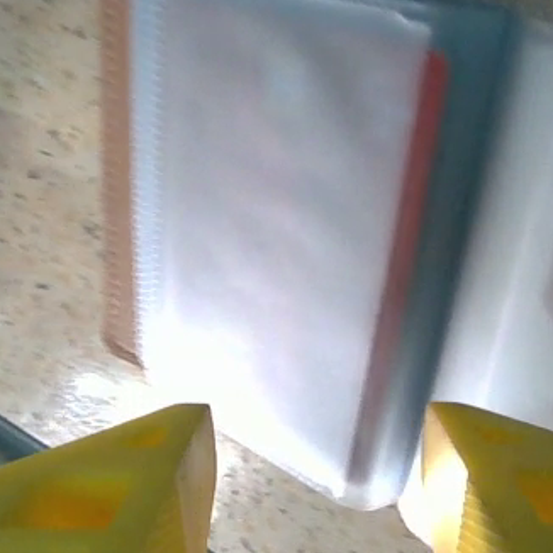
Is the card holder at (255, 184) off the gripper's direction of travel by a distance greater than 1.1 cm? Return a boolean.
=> True
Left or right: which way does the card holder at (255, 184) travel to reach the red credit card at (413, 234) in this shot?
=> Right
